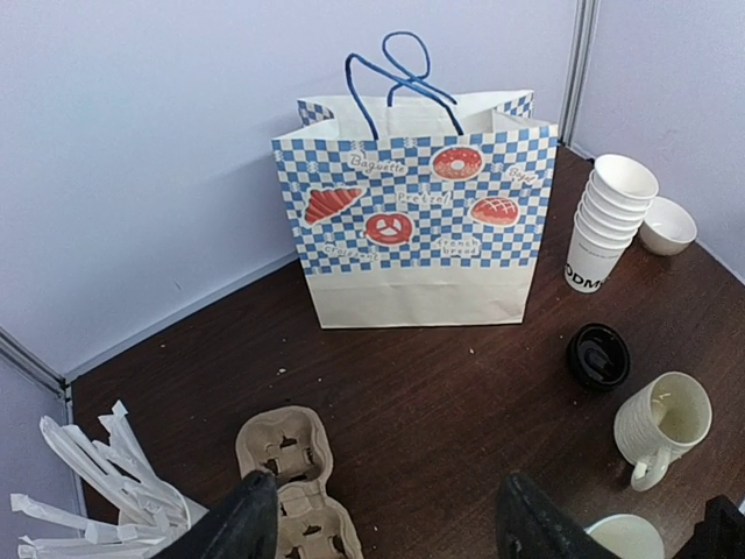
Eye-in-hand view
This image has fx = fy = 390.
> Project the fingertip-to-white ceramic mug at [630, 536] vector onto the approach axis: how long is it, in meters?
0.072 m
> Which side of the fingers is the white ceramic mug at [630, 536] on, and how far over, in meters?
right 0.204 m
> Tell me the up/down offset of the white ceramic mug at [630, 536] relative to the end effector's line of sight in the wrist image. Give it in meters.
down 0.197 m
